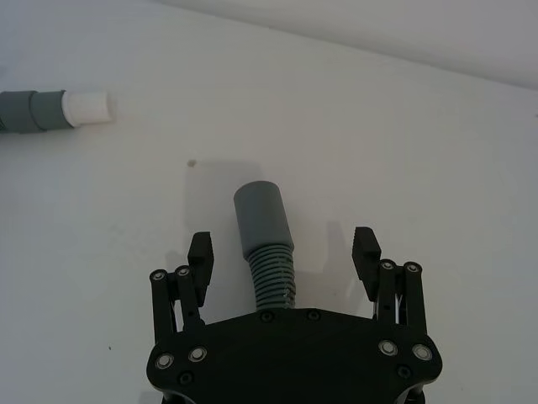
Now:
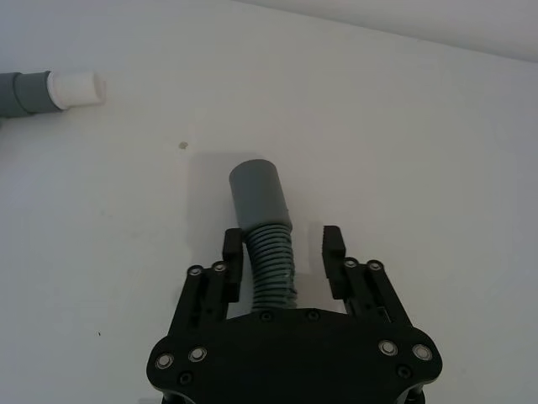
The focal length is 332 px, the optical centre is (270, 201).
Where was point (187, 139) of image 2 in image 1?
[195, 156]
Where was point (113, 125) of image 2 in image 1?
[123, 142]
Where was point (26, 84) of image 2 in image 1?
[41, 102]
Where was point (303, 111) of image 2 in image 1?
[304, 130]
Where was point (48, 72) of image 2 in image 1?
[63, 91]
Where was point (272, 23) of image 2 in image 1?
[275, 46]
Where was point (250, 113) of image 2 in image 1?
[254, 132]
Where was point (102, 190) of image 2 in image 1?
[112, 204]
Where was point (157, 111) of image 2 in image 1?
[165, 129]
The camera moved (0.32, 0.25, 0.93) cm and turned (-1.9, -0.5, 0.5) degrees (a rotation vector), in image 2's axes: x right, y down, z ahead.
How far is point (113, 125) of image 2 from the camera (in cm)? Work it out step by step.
Match in image 1: (123, 142)
Lens distortion: small
With the camera's turn undone = (123, 142) rotated by (1.9, 0.5, -0.5) degrees = (125, 132)
Shift in x = 125 - 113 = 12 px
Pixels from centre = 125 - 270 = -145 px
Depth = (focal length * move right - pixels from centre * move ahead) / shift = (332 * 0.32 - (-145) * 0.93) / 12 = (106.24 - (-134.85)) / 12 = 241.09 / 12 = 20.1 cm
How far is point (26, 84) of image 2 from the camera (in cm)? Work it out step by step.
Match in image 1: (41, 102)
Lens distortion: small
With the camera's turn undone = (41, 102) rotated by (1.9, 0.5, -0.5) degrees = (42, 93)
Shift in x = 42 - 26 = 16 px
Pixels from centre = 42 - 270 = -228 px
Depth = (focal length * move right - pixels from centre * move ahead) / shift = (332 * 0.32 - (-228) * 0.93) / 16 = (106.24 - (-212.04)) / 16 = 318.28 / 16 = 19.9 cm
